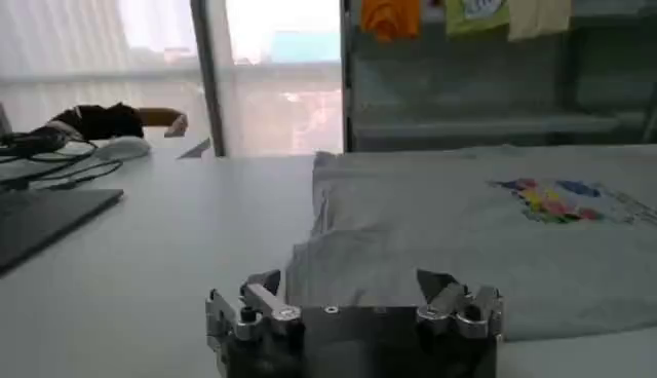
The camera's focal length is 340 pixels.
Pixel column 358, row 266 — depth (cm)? 31.0 centimeters.
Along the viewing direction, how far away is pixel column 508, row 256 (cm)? 31.6 centimeters.
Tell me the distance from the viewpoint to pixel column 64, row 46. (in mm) 1831 millimeters.
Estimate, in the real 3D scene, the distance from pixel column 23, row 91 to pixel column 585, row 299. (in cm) 267.0 centimeters.
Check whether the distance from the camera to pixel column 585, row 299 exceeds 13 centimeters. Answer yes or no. Yes.
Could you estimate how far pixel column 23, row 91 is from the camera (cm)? 194.1 centimeters.
